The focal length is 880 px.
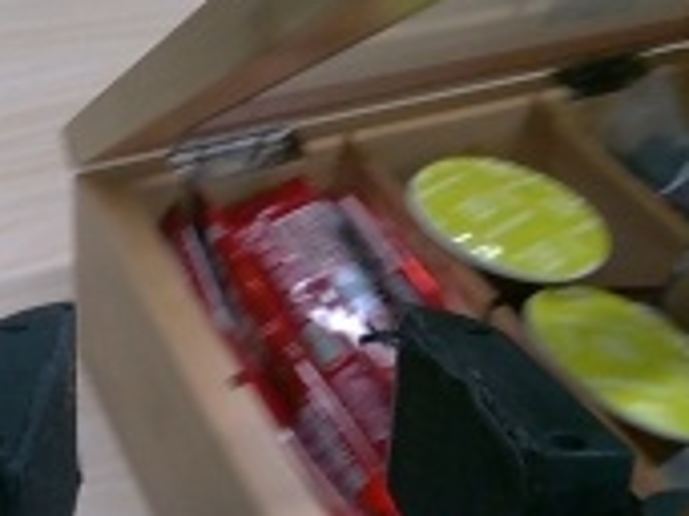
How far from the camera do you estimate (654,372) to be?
0.723ft

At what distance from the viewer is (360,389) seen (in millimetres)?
202

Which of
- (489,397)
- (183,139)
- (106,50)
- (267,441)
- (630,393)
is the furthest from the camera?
(106,50)

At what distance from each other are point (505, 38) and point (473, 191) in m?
0.050

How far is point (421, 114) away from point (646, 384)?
0.104 m

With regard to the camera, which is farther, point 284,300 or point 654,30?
point 654,30

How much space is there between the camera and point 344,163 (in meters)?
0.260

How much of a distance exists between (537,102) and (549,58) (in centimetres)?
1.5

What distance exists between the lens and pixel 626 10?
29.1 cm

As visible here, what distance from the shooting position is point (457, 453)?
0.288 ft

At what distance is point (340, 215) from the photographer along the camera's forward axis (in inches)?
9.28

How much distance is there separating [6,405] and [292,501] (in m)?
0.100

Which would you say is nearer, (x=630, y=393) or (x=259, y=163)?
(x=630, y=393)

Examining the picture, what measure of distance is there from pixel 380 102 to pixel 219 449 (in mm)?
128

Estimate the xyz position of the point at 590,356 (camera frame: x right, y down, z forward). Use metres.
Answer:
(0.055, 0.023, 0.217)

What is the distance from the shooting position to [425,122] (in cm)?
27.2

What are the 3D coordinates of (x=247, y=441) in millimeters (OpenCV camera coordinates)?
(-20, 38, 177)

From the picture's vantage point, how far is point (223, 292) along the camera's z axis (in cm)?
22.1

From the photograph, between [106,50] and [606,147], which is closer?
[606,147]

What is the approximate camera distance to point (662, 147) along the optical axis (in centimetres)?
28.9

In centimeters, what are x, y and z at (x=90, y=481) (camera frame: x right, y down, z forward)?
(-7.4, 6.5, 24.3)

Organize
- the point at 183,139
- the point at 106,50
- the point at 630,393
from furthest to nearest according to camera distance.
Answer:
the point at 106,50, the point at 183,139, the point at 630,393

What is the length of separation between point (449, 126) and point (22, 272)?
0.151 m
